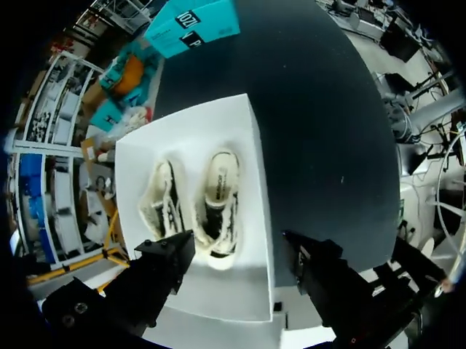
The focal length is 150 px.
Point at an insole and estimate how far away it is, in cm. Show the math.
Pixel: (222, 172)
Edges: (206, 177), (238, 180)
Apparent size = sqrt((238 - 206)^2 + (180 - 177)^2) = 32 px
True size: about 6.7 cm
Distance = focal length * true size / apparent size = 150 * 6.7 / 32 = 31.4 cm
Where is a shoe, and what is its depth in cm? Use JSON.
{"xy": [215, 227], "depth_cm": 27.9}
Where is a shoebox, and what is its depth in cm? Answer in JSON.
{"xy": [237, 294], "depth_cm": 27.5}
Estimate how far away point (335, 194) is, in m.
0.286
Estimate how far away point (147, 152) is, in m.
0.355
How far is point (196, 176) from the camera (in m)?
0.354
